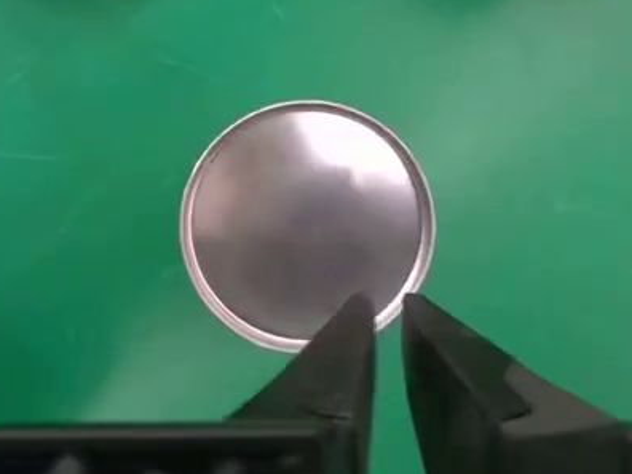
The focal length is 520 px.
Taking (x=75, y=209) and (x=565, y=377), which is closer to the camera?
(x=75, y=209)

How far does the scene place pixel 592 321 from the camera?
0.25 meters

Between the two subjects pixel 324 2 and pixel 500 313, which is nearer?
pixel 324 2

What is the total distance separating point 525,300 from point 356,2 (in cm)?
15.8

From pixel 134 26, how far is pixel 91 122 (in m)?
0.04

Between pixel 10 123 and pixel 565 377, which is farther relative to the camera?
pixel 565 377

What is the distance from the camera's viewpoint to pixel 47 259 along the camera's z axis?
0.23m

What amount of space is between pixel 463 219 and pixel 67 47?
7.31 inches

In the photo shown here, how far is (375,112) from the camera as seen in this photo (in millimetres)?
227

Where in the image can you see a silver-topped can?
[310,224]

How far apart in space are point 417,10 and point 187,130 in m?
0.11

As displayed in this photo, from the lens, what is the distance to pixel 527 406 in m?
0.06

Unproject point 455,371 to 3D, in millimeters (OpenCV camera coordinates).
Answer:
(19, 18, 70)

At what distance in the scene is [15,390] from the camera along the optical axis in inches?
9.19

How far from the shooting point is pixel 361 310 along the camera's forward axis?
0.10 meters

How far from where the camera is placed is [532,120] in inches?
9.17

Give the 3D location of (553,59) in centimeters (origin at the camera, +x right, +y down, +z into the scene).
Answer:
(10.9, -8.1, 22.9)

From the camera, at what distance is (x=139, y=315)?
233 millimetres
